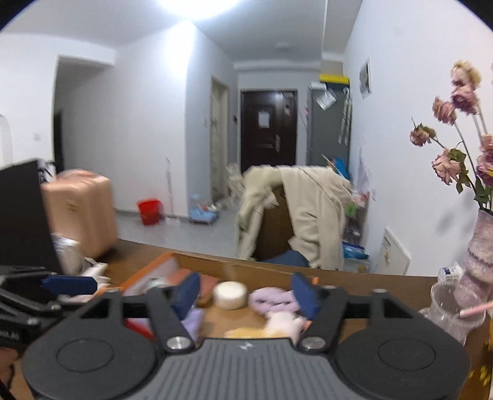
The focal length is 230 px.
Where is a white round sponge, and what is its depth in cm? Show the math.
Position in the image: (230, 295)
Edge pixels: (213, 295), (247, 295)
Size in the image = 247 − 213 = 34 px
Actual size ≈ 6.7 cm
Distance from the camera = focal length × actual size ÷ size in the image = 230 × 6.7 ÷ 34 = 45.3 cm
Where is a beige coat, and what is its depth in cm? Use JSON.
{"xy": [317, 195], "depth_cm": 99.1}
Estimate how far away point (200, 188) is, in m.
3.16
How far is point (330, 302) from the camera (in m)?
0.08
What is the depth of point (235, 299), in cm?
42.1
